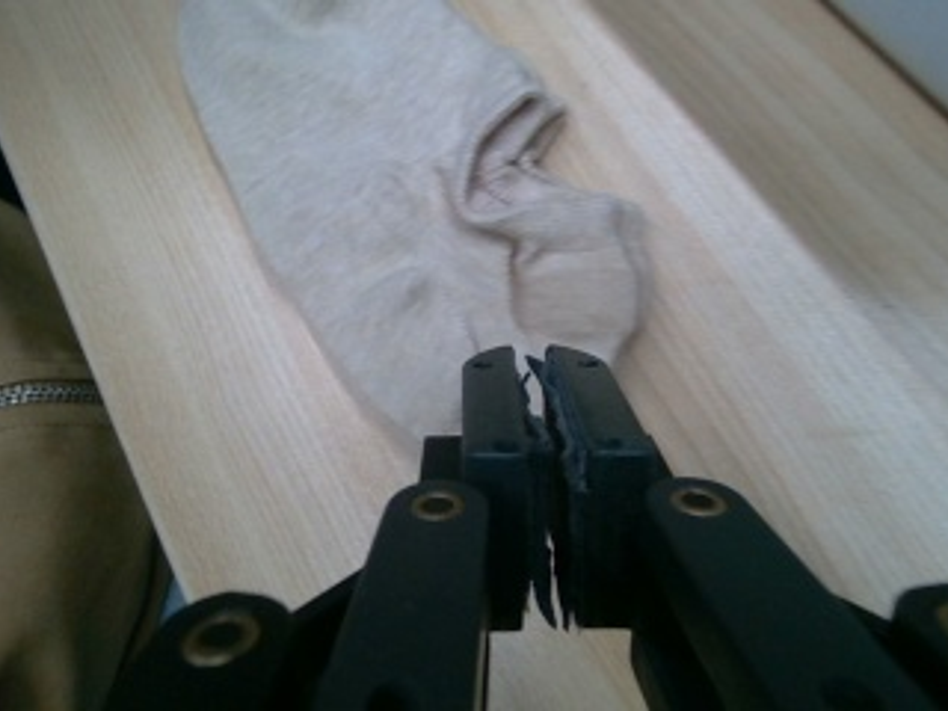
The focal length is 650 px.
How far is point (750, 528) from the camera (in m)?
0.06
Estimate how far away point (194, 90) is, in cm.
20.1
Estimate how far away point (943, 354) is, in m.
0.14
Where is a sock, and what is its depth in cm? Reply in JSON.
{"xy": [383, 191], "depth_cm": 17.3}
